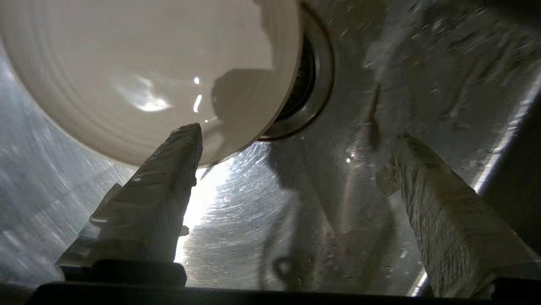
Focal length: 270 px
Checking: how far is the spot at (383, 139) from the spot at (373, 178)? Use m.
0.038 m.
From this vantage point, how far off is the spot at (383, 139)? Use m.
0.247 m.
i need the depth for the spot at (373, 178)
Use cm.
25.8 cm.
